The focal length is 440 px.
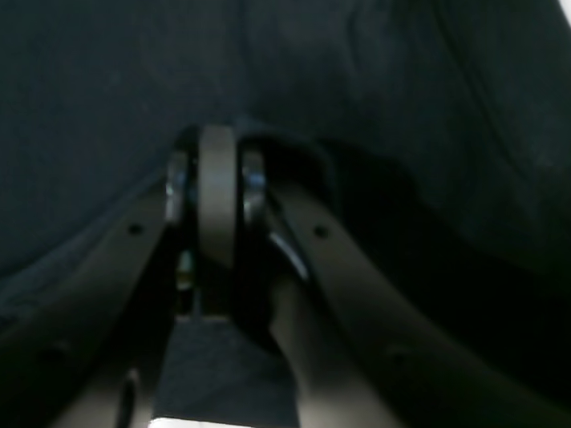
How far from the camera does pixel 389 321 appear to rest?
0.214 ft

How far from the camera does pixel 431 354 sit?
0.200ft

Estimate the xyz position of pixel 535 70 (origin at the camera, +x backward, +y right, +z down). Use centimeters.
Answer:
(-12.3, 6.4, -3.8)

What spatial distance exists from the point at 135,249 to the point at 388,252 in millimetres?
89

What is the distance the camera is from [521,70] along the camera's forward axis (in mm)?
123

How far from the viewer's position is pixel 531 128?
12.4cm

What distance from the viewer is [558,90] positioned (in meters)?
0.12

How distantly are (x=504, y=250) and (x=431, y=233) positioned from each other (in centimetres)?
1.9

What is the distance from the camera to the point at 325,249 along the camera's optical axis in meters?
0.08

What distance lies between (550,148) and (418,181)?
0.03 metres

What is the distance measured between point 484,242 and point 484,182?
1.7cm

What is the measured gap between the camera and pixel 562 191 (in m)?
0.12

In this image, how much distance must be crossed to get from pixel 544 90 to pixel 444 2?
1.41 inches

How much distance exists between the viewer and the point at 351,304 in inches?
2.65

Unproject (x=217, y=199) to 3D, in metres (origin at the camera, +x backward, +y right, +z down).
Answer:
(-0.092, -0.015, -0.003)

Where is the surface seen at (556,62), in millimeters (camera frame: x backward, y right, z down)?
(-124, 70, -40)

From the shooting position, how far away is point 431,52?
130 mm

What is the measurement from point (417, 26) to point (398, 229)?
60 mm
